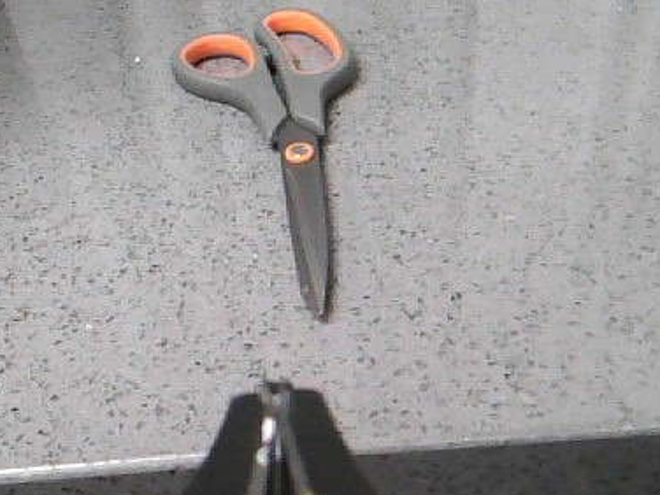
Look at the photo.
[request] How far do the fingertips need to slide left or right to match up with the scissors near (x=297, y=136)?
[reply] 1.0cm to the right, roughly.
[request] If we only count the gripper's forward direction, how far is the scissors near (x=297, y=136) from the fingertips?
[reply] Close to 22.8cm.
